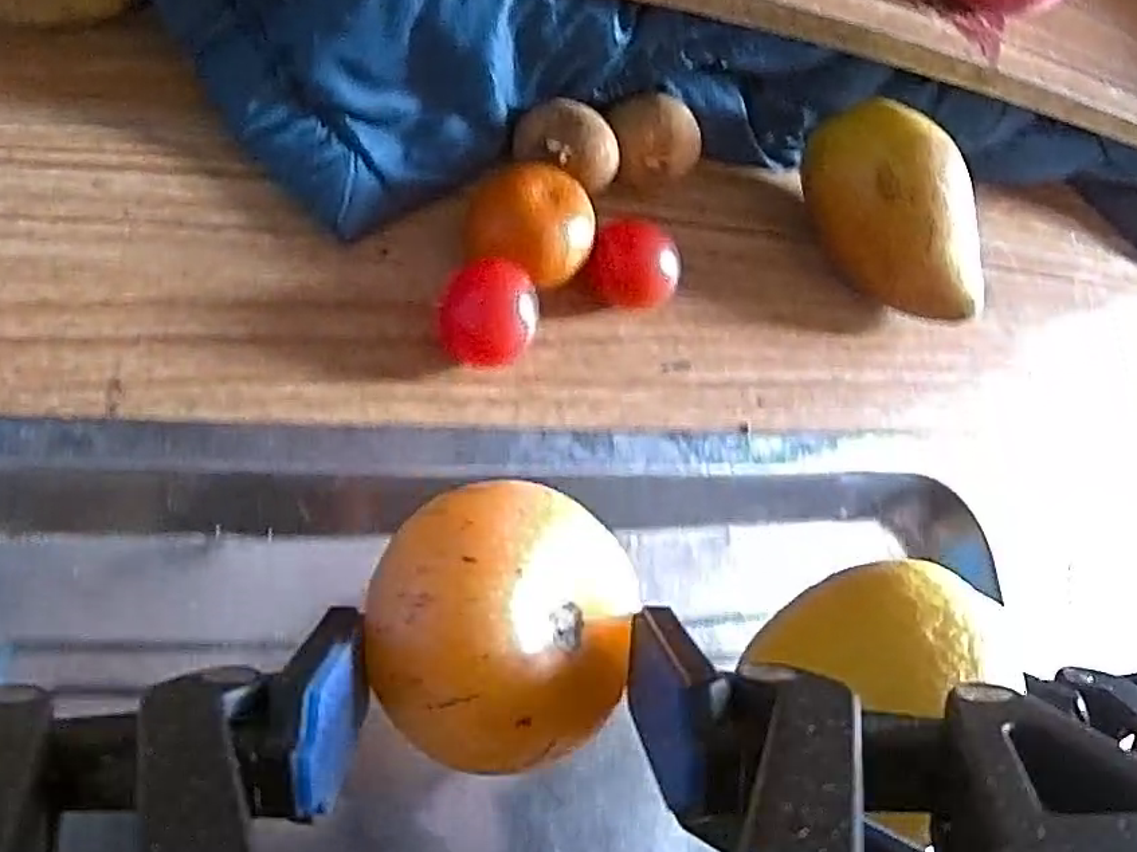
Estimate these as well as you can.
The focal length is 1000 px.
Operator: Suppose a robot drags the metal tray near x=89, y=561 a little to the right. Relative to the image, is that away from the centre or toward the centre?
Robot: toward the centre
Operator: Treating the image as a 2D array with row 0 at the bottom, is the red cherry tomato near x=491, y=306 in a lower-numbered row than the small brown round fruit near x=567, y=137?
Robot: yes
